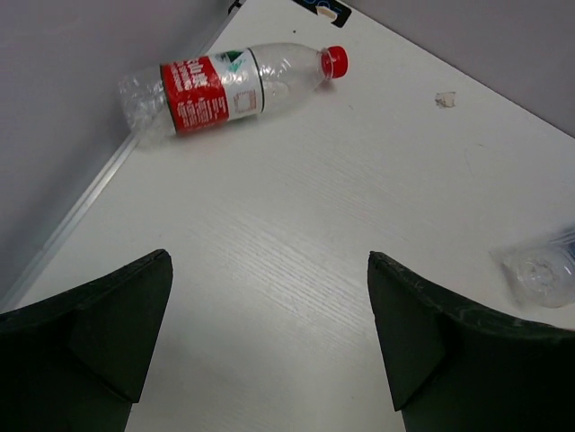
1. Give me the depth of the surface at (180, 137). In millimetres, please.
362 millimetres
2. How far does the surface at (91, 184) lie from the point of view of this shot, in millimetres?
345 millimetres
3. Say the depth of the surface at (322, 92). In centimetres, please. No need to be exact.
40 centimetres
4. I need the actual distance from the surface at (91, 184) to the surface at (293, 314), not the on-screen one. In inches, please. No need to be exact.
9 inches
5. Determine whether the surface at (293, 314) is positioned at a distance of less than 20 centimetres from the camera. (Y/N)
N
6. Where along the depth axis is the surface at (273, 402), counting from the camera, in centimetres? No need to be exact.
31 centimetres
